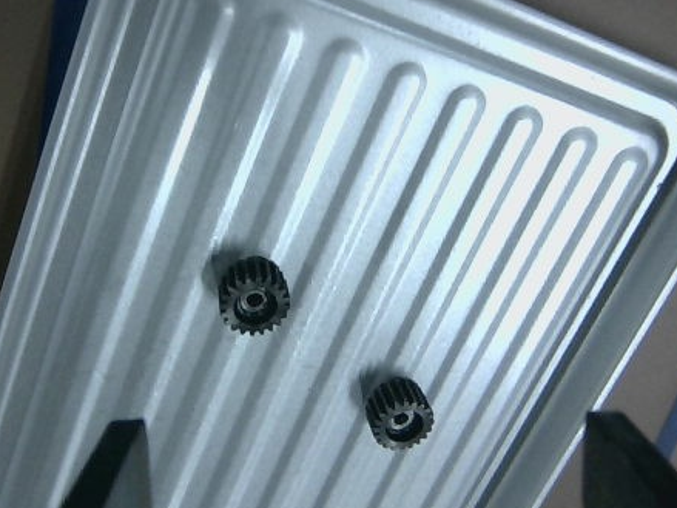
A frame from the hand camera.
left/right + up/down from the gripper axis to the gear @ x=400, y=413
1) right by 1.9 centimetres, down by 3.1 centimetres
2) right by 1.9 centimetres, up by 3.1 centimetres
1)
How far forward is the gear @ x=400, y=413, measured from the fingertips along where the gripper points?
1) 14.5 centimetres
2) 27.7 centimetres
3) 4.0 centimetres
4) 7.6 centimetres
4)
